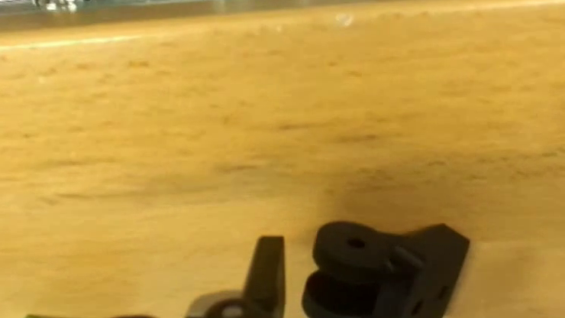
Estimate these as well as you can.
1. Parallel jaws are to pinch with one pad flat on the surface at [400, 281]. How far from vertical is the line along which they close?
about 25°
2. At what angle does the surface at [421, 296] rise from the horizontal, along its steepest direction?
about 40°
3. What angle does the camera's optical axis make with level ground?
about 65°
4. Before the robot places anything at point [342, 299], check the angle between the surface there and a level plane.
about 72°
